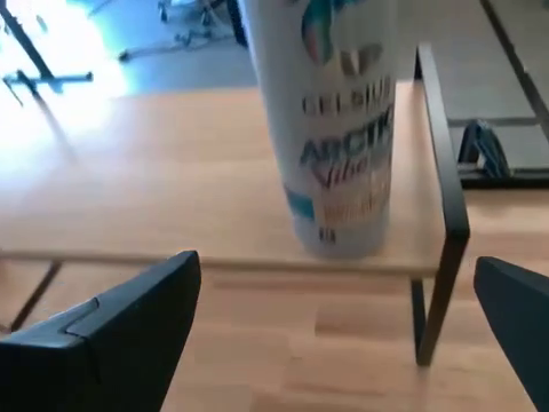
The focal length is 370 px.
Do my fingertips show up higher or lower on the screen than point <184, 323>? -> Higher.
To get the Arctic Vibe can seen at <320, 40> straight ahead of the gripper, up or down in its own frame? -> Up.
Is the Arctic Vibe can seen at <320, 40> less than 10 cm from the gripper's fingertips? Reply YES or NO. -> YES.
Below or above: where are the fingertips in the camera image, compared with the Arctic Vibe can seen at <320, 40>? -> Below.
